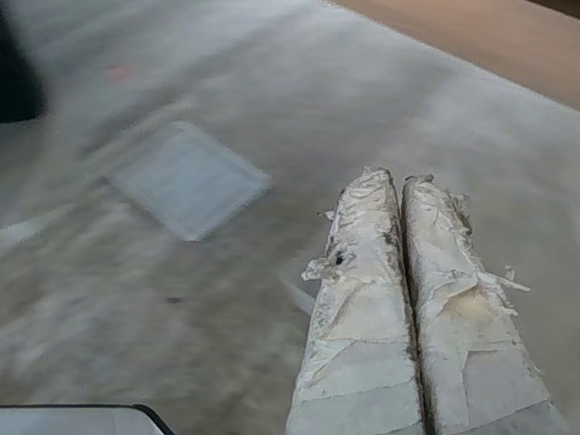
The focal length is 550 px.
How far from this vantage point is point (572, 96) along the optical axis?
1.060 metres

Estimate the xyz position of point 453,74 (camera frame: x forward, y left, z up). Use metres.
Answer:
(1.146, -0.351, 0.308)

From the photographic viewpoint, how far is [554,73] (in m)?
1.114

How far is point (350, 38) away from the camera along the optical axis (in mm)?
1281

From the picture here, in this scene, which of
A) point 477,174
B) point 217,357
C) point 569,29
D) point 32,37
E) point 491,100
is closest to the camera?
point 217,357

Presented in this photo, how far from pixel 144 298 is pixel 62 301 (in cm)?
13.4

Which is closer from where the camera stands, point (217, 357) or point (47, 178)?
point (217, 357)

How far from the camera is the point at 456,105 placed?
3.542 ft

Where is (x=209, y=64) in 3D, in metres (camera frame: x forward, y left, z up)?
(1.281, 0.180, 0.350)

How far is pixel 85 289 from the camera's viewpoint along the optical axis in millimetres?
916

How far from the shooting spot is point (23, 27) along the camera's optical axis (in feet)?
4.862

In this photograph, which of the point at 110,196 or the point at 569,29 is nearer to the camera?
the point at 110,196

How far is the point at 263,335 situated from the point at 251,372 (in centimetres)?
5.7

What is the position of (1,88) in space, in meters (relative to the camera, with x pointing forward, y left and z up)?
(1.159, 0.573, 0.257)

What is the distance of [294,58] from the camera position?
1256 millimetres

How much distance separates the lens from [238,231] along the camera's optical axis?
0.949 meters

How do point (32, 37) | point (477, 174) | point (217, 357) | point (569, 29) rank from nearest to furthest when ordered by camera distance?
1. point (217, 357)
2. point (477, 174)
3. point (569, 29)
4. point (32, 37)

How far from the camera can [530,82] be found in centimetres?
110.9

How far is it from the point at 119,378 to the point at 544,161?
2.601ft

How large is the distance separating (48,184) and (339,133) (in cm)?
56.0

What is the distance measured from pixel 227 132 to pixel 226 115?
5.2cm

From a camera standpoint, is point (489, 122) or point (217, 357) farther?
point (489, 122)

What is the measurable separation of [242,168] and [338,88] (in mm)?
294
